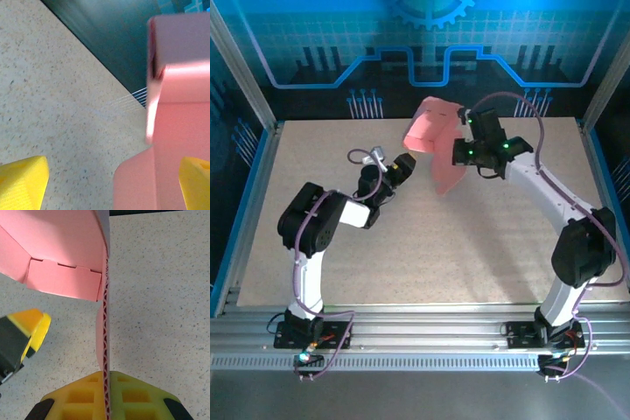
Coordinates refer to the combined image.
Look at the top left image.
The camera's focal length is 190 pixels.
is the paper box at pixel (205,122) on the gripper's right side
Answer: Yes
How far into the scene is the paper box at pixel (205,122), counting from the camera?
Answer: 17.3 centimeters
